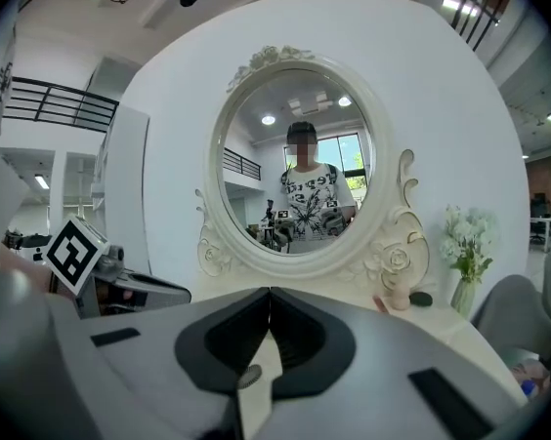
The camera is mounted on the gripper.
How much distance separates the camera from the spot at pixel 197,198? approx. 49.5 cm
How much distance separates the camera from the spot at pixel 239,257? approx. 40.5 cm
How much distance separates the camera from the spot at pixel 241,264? approx. 42.4 cm
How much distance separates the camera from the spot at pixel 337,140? approx. 34.3 cm
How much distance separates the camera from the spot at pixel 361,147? approx. 30.7 cm
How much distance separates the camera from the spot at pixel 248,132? approx. 44.7 cm
